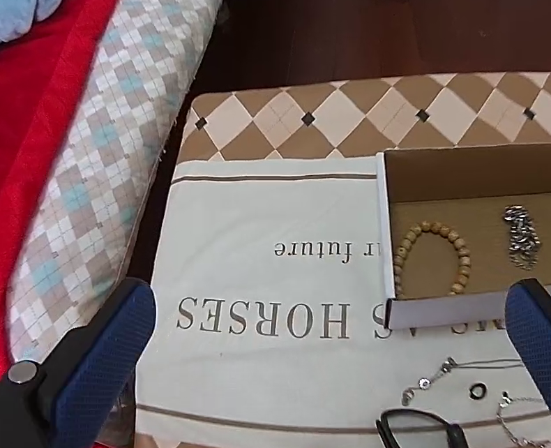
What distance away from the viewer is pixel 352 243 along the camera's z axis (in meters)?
0.36

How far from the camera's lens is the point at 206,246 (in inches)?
15.29

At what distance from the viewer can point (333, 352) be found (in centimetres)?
32.1

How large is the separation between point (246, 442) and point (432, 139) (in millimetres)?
325

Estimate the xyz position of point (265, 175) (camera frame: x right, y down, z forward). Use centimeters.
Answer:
(-1.0, -4.7, 41.7)

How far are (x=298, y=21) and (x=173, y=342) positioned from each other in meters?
1.20

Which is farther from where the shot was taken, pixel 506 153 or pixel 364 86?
pixel 364 86

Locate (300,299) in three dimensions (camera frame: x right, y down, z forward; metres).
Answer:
(0.020, 0.062, 0.348)

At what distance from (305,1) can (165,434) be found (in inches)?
54.89

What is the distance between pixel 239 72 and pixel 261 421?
1.06m

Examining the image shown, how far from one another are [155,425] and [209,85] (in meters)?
1.03

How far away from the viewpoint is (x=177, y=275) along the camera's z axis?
1.243 ft

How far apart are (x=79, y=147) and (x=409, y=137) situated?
0.37 m

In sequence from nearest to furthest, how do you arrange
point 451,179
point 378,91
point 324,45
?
point 451,179 → point 378,91 → point 324,45

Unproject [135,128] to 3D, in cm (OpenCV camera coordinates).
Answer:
(-17.1, -10.9, 49.1)

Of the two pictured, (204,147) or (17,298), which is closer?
(17,298)

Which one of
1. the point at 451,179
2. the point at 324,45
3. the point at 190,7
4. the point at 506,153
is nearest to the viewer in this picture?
the point at 506,153

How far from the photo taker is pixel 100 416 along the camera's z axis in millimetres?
83

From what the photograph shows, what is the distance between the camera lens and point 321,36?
47.58 inches

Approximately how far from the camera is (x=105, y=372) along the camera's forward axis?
0.09 meters

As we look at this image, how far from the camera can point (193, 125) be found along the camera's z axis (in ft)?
1.54

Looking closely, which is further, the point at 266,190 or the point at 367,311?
the point at 266,190

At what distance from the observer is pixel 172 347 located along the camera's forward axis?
0.35 m
